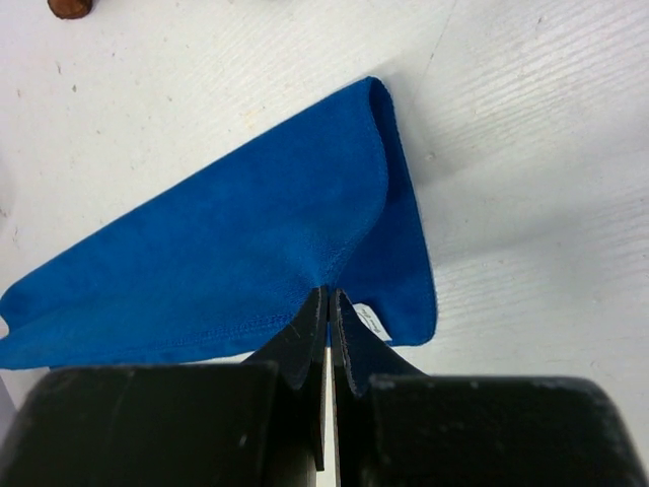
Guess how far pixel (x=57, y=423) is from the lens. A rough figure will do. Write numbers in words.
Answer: three centimetres
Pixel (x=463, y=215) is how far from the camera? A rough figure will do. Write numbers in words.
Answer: twenty-one centimetres
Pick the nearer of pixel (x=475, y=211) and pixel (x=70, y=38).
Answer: pixel (x=475, y=211)
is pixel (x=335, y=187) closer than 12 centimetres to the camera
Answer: no
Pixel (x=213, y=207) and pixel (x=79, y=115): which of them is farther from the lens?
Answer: pixel (x=79, y=115)
